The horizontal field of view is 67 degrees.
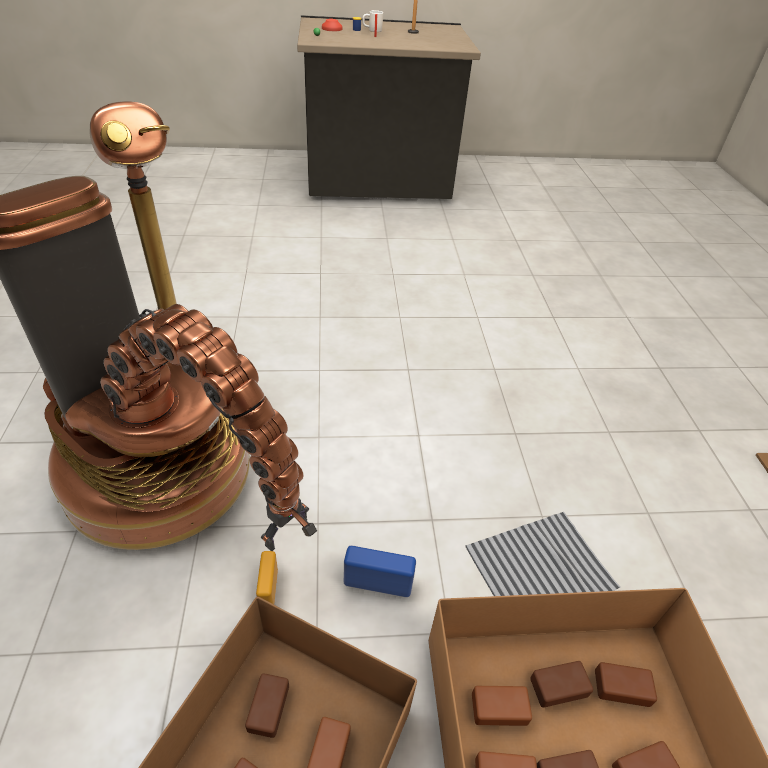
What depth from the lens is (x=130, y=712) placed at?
1.342m

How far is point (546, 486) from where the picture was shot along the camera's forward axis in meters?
1.898

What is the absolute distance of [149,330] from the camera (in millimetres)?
1186

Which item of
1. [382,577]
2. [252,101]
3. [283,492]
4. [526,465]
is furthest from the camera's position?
[252,101]

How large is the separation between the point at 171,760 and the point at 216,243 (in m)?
2.297

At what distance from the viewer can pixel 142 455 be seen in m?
1.541

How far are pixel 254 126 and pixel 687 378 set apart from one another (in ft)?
9.806

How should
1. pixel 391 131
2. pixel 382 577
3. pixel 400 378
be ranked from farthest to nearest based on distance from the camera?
pixel 391 131 → pixel 400 378 → pixel 382 577

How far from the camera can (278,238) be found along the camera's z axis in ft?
9.784

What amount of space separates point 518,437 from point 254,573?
1.009m

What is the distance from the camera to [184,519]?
1600 millimetres

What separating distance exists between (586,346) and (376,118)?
5.394 ft

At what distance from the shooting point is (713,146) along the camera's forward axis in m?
4.051

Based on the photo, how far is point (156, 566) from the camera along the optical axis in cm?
161.3

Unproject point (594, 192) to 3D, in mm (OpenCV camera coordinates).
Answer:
(1326, -1207, 3627)

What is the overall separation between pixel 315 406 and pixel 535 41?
2844mm

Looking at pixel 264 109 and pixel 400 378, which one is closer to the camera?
pixel 400 378

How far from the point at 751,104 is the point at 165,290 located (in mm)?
4040

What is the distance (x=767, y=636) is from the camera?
1565 millimetres

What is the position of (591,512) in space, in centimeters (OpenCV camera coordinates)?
(66.0, 40.9, 183.2)

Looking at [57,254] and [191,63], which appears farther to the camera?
[191,63]

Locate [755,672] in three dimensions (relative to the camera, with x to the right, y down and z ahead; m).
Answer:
(0.963, 0.748, 1.492)

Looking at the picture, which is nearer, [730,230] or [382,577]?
[382,577]
